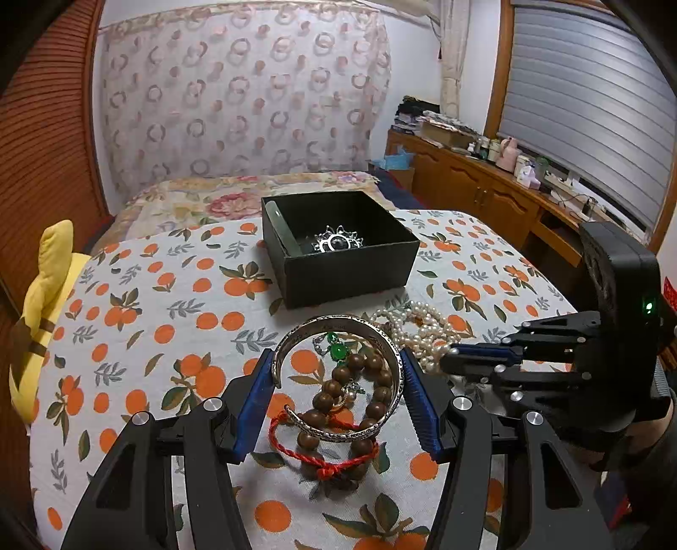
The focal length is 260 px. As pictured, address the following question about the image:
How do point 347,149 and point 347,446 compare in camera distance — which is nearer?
point 347,446

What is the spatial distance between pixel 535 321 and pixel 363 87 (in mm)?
2209

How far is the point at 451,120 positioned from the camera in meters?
1.44

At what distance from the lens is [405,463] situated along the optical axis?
0.450 ft

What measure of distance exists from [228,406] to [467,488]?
0.07 metres

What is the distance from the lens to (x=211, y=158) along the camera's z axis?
5.421 feet

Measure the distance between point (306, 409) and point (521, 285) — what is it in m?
0.33

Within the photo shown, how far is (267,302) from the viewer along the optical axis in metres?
0.23

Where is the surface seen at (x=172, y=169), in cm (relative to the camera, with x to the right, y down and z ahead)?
(-127.9, -91.9, 156.4)

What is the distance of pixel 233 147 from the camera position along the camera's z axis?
1.67m

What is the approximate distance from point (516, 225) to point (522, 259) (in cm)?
104.9

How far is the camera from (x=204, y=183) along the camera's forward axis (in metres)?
1.15

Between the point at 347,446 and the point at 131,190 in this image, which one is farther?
the point at 131,190

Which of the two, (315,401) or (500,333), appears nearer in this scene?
(315,401)

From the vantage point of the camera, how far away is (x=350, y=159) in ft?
6.75

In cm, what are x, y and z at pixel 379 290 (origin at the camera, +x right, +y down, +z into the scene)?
(4.1, 0.3, 25.7)

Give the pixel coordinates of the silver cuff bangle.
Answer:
[339,377]

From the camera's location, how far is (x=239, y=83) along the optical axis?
135.3cm
